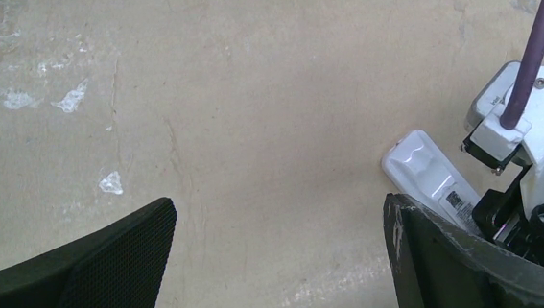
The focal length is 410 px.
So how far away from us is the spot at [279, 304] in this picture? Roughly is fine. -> about 33 centimetres
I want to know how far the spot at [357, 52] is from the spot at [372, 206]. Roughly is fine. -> about 14 centimetres
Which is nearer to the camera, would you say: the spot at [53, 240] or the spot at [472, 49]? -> the spot at [53, 240]
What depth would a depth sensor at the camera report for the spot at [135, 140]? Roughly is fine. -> about 33 centimetres
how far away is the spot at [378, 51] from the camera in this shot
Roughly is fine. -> about 36 centimetres
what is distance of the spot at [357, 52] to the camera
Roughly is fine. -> about 36 centimetres
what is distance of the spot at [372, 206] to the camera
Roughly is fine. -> about 35 centimetres
